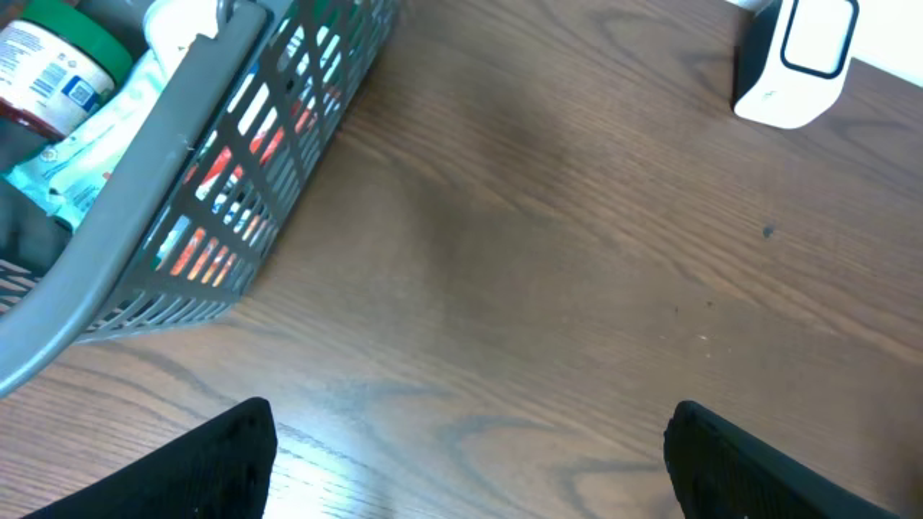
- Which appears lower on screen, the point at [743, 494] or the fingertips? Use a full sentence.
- In the frame, the point at [743, 494] appears lower than the fingertips.
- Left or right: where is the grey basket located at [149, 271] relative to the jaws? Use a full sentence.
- The side of the gripper that the grey basket located at [149, 271] is on is the left.
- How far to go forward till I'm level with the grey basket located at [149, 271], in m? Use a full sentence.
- To be level with the grey basket located at [149, 271], the gripper must still advance 0.102 meters.
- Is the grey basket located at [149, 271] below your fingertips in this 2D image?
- No.
